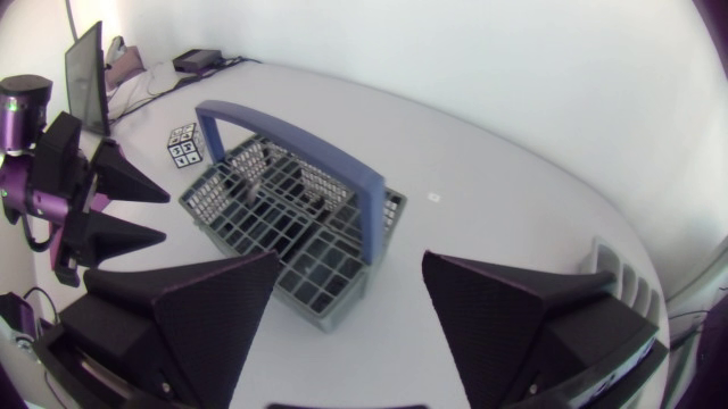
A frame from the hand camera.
### Estimate the real-world distance between point (322, 72) and point (390, 311). Give it in centimeters.
66.4

### Which has the larger distance to the camera, point (322, 72) or point (165, 56)?
point (165, 56)

### Does point (243, 336) sit beyond the 5 cm mark from the camera? Answer yes or no.
Yes

### I need to know: is point (174, 28) over 66 cm from the camera? Answer yes or no.
Yes

